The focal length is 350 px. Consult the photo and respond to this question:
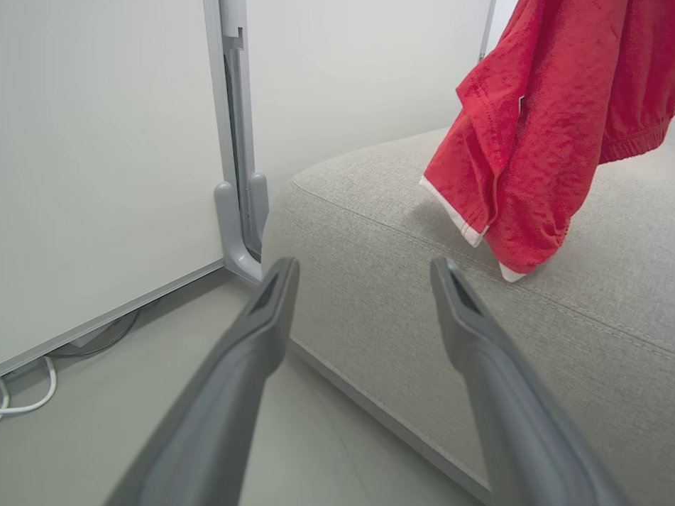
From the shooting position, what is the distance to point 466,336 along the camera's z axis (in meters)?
0.071

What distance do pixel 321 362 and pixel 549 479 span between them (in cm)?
44.6

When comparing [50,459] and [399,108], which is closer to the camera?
[50,459]

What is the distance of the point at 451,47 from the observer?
1.070 metres

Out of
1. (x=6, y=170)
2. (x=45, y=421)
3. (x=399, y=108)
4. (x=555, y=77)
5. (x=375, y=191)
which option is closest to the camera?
(x=555, y=77)

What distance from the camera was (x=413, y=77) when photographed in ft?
3.255

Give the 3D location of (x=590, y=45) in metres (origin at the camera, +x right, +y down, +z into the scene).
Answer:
(0.158, -0.131, 0.192)

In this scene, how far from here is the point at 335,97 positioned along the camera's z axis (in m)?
0.793

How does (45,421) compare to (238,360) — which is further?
(45,421)

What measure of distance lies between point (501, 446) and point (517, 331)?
0.782 ft

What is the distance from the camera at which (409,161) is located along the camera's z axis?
441 mm

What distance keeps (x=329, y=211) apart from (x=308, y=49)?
467 mm

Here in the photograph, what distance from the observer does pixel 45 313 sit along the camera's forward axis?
0.525 m

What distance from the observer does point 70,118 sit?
0.459 metres

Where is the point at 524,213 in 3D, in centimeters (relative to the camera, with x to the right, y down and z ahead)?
(13.5, -2.8, 23.4)

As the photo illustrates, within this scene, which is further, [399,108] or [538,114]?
[399,108]

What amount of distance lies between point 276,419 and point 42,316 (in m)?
0.366

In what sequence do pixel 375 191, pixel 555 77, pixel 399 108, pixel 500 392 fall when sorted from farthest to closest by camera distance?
pixel 399 108 > pixel 375 191 > pixel 555 77 > pixel 500 392

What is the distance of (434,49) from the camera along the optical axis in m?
1.010

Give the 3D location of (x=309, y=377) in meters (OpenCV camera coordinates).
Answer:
(-0.045, 0.208, 0.588)

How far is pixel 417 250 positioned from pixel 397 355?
0.113 m

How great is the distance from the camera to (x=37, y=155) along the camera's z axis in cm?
45.0

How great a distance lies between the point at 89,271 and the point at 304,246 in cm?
36.3
